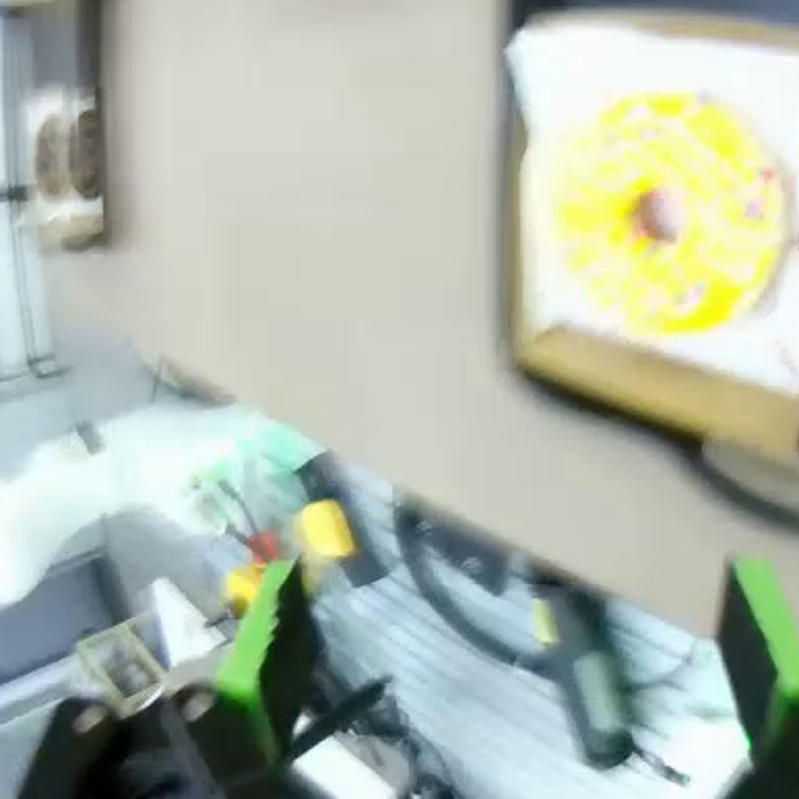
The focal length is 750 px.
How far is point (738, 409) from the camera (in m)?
0.263
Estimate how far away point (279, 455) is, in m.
0.827
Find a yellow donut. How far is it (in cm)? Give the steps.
Position in the image: (667, 188)
Edges: (668, 93), (668, 333)
Apparent span = 333 - 93 = 240 px
Real span ≈ 8.8 cm
Depth = focal length · real span / apparent span = 750 · 8.8 / 240 = 27.5 cm
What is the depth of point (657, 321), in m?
0.278
